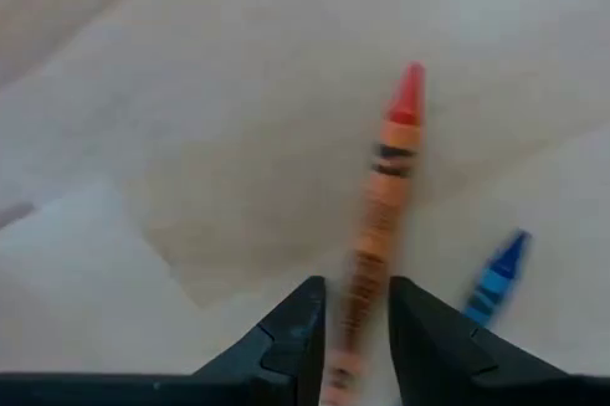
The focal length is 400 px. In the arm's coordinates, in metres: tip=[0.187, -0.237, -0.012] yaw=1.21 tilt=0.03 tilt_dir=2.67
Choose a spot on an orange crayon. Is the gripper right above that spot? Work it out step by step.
Orange crayon: pixel (382, 214)
Spot straight below the gripper: (360, 295)
Error right in the image ≈ 0.005 m
Error up in the image ≈ 0.023 m
Image right, in the arm's axes = (cos(yaw), sin(yaw)) = (cos(1.21), sin(1.21)) = (0.353, 0.936)
Image up, in the arm's axes = (-sin(yaw), cos(yaw)) = (-0.936, 0.353)
Move = error right × image right + error up × image up = 0.005 × (0.353, 0.936) + 0.023 × (-0.936, 0.353) = (-0.020, 0.013) m
New position = tip + move = (0.187, -0.237) + (-0.020, 0.013) = (0.167, -0.224) m
Length of the move = √((-0.020)² + 0.013²) = 0.024 m
Lined up (within 0.02 m)? 0.024 ≥ 0.02, so no
